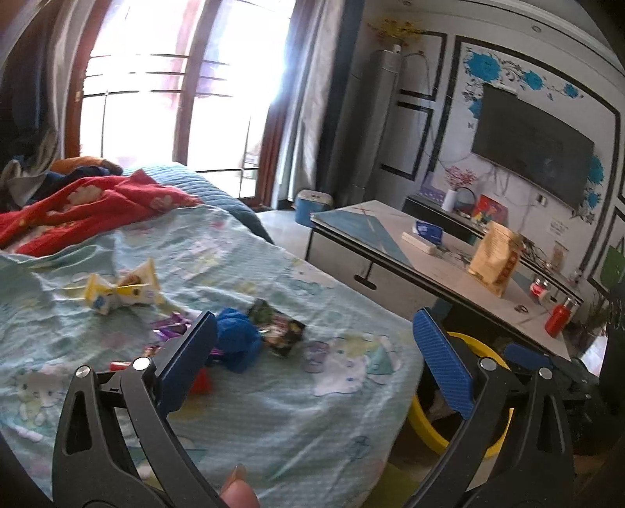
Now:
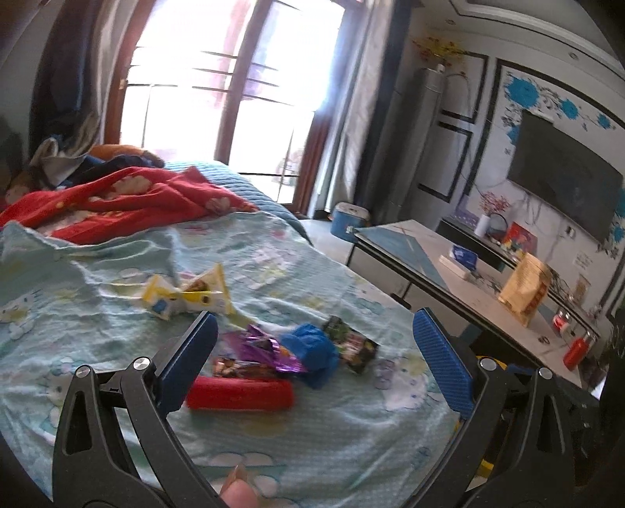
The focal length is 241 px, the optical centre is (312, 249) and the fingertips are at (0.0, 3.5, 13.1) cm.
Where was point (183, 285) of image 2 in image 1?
[119, 281]
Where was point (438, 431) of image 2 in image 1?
[379, 418]
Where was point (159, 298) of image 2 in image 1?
[98, 295]
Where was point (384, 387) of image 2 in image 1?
[315, 370]
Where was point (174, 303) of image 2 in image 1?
[111, 298]
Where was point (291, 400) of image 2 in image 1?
[208, 384]
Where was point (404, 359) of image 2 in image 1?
[341, 340]
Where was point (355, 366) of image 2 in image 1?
[280, 349]
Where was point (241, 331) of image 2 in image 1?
[166, 320]
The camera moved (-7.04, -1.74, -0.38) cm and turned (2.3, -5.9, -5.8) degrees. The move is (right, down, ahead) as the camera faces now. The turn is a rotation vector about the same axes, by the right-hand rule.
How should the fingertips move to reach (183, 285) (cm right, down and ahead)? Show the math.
Match in image 1: (119, 281)
Lens distortion: too large to triangulate
Depth by eye ≈ 26.2 cm
Right of the camera ≈ -15.9 cm
Down from the camera ≈ 4.5 cm
Offset = (right, down, depth) - fingertips = (-15.9, 4.5, 26.2) - (0.0, 3.5, 13.1) = (-15.9, 1.0, 13.1) cm
Is that point where the fingertips would close? no
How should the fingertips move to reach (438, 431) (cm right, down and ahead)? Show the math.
Match in image 1: (379, 418)
Lens distortion: too large to triangulate
Depth by eye ≈ 18.2 cm
Right of the camera ≈ 14.0 cm
Down from the camera ≈ 20.4 cm
Offset = (right, down, depth) - fingertips = (14.0, 20.4, 18.2) - (0.0, 3.5, 13.1) = (14.0, 16.9, 5.1) cm
Is that point where the fingertips would close? no
